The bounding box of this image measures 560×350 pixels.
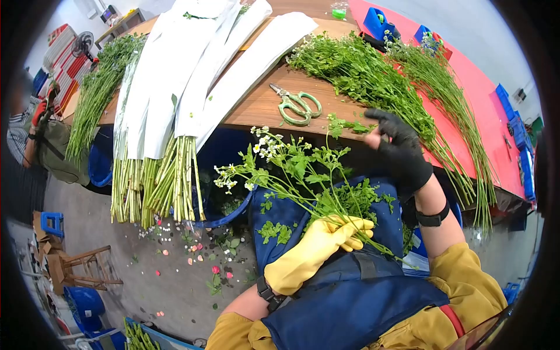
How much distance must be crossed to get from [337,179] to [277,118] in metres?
0.26

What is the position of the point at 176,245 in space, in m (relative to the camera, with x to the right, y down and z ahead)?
(-0.700, 0.509, 1.049)

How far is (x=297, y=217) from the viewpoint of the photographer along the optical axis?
0.50 m

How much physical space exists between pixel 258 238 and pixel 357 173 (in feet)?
1.18

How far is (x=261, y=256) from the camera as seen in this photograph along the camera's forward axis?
0.45m

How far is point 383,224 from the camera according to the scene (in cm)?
42.4

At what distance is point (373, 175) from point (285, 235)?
1.092ft

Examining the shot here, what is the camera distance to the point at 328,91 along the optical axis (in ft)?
1.41

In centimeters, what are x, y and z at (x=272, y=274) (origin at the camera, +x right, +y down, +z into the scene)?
(-0.5, 18.0, 28.3)

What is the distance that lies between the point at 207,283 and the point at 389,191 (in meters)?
1.14

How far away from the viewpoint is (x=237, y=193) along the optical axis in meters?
1.05

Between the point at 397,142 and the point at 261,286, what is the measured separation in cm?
33.9

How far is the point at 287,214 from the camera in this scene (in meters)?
0.50

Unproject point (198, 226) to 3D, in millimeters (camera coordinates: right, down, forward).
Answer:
(-281, 194, 591)

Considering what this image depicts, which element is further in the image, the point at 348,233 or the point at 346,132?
the point at 346,132

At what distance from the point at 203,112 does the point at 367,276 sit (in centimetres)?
48.7

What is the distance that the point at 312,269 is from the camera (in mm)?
286

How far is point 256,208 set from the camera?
0.54 metres

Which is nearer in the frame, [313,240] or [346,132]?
[313,240]

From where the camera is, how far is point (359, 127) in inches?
14.64
